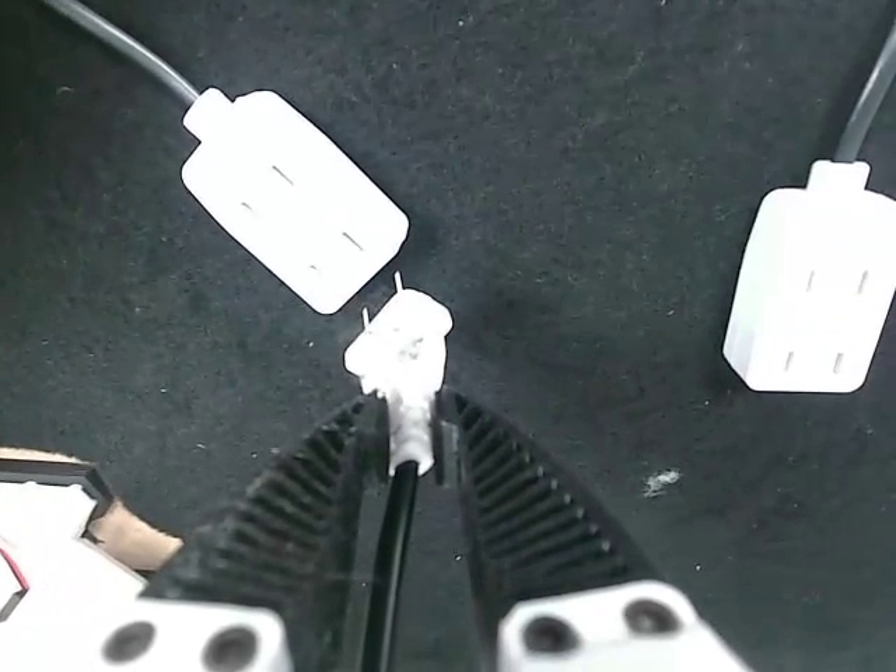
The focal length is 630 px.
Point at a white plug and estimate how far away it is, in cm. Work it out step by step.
Location: (816, 283)
Edge pixels: (793, 391), (843, 164)
Size in pixels = sqrt((843 - 793)**2 + (391 - 164)**2) = 232 px
Real size ~ 5.6 cm
Distance from the camera = focal length * real size / size in pixels = 630 * 5.6 / 232 = 15.2 cm
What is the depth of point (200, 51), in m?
0.149
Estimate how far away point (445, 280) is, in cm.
17.2
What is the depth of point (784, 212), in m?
0.152
